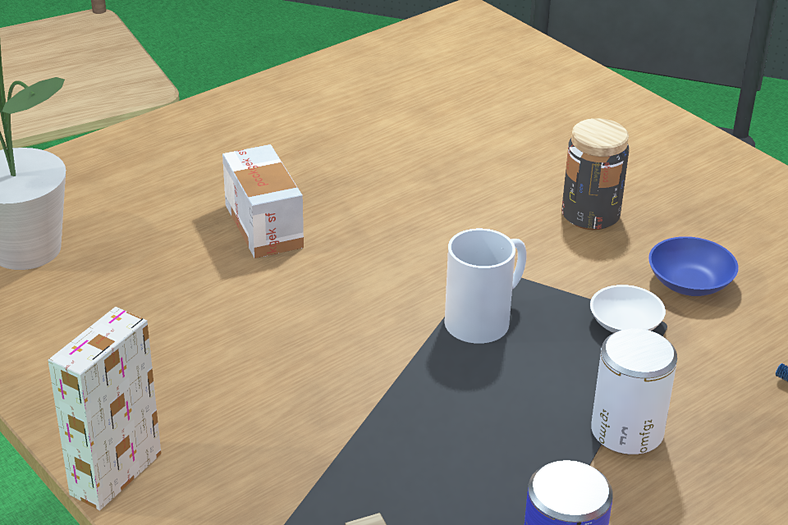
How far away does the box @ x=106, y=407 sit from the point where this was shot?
~1.35 m
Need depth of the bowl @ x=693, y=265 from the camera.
~1.72 m
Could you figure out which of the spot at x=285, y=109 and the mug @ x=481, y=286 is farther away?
the spot at x=285, y=109
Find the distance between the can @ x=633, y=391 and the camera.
~1.41 m
